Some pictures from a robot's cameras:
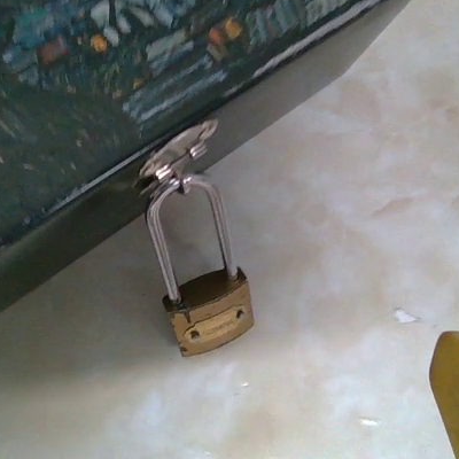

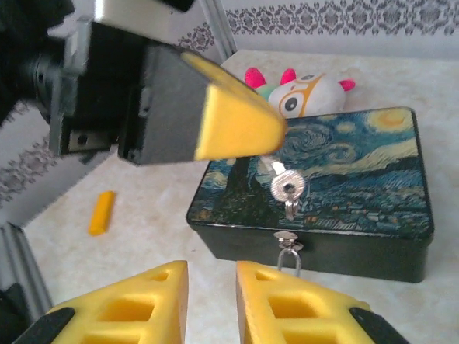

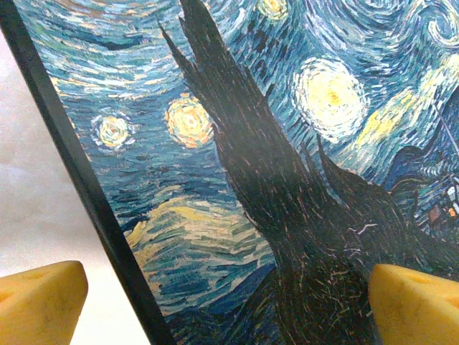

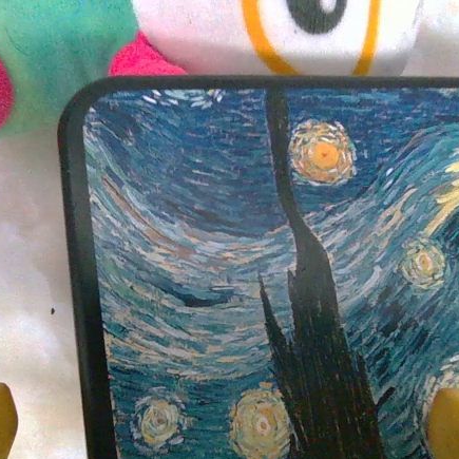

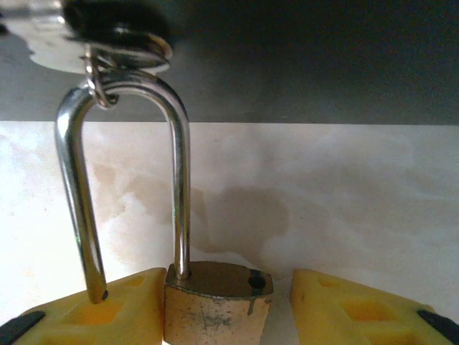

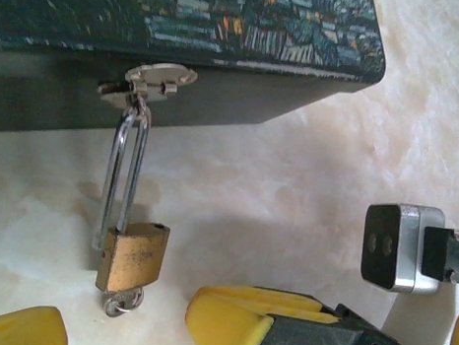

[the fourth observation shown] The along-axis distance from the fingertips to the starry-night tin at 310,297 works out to 1.5 centimeters.
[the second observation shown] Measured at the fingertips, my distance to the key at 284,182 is 6.4 centimeters.
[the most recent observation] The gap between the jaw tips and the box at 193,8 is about 9.3 centimeters.
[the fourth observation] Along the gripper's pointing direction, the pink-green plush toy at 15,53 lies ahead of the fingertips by 5.8 centimeters.
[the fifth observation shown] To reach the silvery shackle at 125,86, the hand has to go left.
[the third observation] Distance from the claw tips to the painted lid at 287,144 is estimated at 5.4 centimeters.
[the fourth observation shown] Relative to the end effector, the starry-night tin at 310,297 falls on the right.
